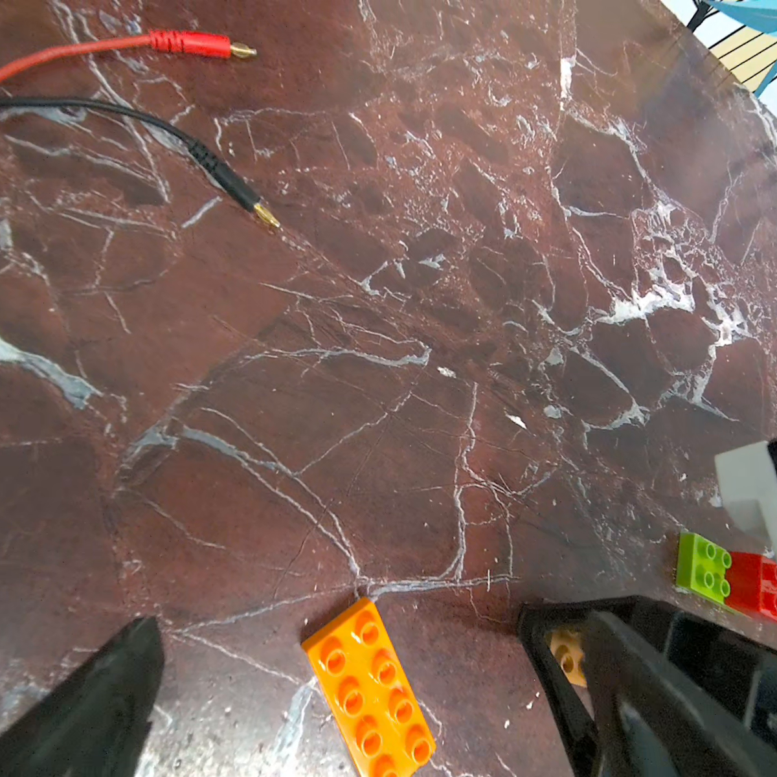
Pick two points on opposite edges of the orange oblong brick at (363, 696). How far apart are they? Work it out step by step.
Physical size ≈ 3.2 cm
Edges: (333, 710), (406, 678)
Apparent size = √((406 - 333)² + (710 - 678)²) = 80 px
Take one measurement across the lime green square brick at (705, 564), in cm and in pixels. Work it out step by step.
Physical size ≈ 3.1 cm
Edges: (694, 591), (714, 543)
Apparent size = √((714 - 694)² + (591 - 543)²) = 52 px
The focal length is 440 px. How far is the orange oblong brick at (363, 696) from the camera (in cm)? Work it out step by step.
Distance from the camera = focal length × physical size / apparent size = 440 × 3.2 / 80 = 17.6 cm
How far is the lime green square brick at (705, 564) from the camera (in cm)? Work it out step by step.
Distance from the camera = focal length × physical size / apparent size = 440 × 3.1 / 52 = 26.2 cm
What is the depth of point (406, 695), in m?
0.178
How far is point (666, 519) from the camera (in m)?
0.277
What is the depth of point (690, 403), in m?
0.308
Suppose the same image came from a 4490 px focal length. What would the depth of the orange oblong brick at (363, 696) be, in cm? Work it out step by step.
Distance from the camera = focal length × physical size / apparent size = 4490 × 3.2 / 80 = 179.6 cm
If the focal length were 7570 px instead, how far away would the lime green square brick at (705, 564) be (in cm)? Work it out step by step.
Distance from the camera = focal length × physical size / apparent size = 7570 × 3.1 / 52 = 451.3 cm
